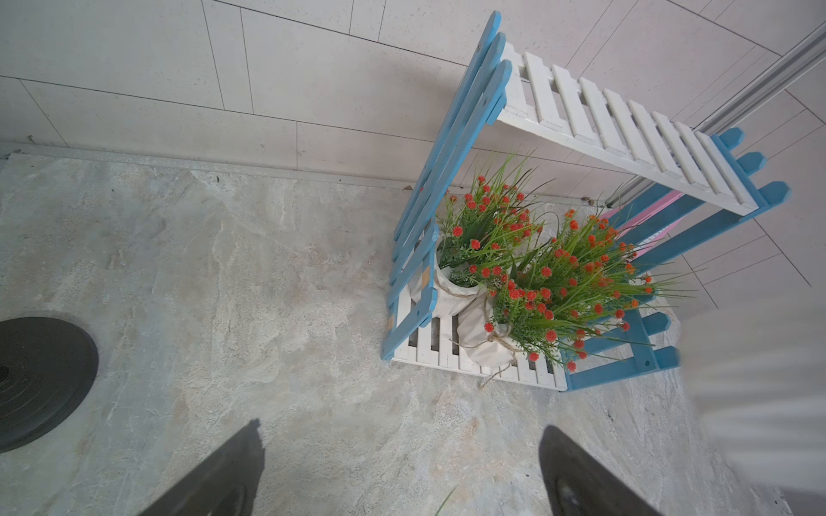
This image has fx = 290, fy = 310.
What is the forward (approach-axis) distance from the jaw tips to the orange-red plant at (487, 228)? 9.0 in
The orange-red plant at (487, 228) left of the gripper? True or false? False
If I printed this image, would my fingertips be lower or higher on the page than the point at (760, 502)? Higher
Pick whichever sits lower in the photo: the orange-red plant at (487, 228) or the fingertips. The fingertips
